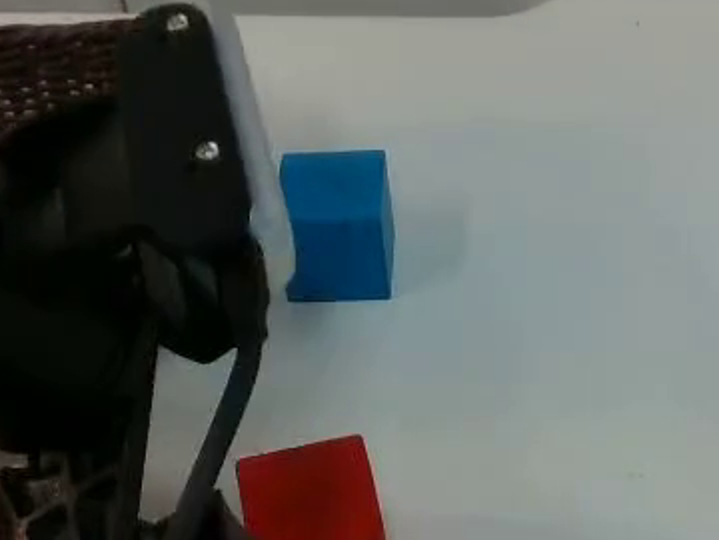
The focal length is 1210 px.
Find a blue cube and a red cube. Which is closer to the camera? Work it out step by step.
Blue cube: at (336, 227), depth: about 53.7 cm
Red cube: at (316, 529), depth: about 42.6 cm
Depths: 42.6 < 53.7
Closer: red cube
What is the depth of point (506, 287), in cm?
57.2
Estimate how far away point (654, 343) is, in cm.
54.2
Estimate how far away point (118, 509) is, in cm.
31.3
